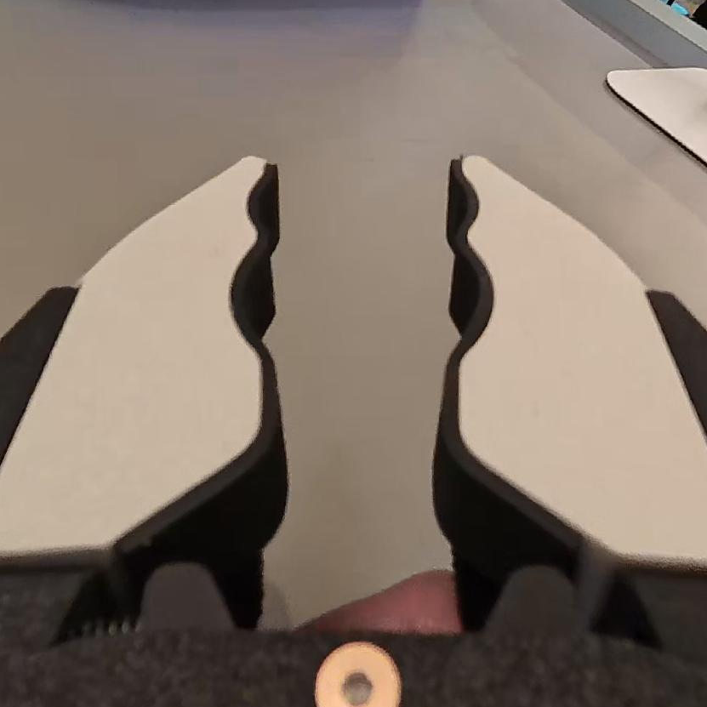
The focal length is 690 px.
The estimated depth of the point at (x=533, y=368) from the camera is 3.2 inches.
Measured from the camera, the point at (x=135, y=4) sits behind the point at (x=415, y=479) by 5.1 inches.
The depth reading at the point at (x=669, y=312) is 3.5 inches.
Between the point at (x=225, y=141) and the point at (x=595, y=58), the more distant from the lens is the point at (x=595, y=58).
